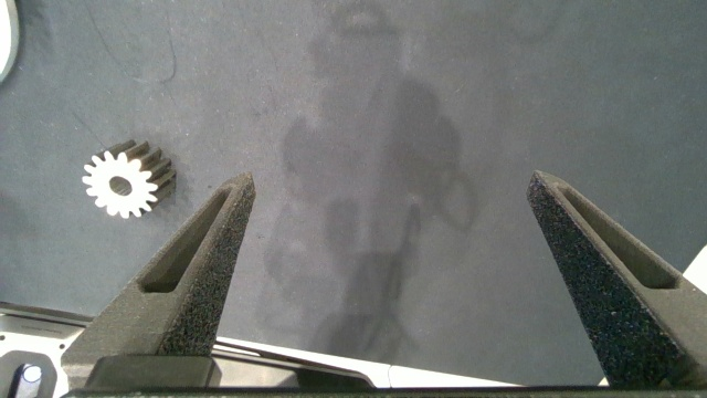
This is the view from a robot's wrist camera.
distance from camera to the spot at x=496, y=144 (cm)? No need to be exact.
~27cm
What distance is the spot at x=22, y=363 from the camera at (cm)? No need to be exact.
~40cm
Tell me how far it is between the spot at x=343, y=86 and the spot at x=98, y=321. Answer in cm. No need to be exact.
~21cm
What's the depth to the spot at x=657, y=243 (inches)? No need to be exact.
~12in
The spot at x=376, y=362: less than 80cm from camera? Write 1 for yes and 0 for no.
1
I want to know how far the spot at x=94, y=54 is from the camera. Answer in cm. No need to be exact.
~24cm
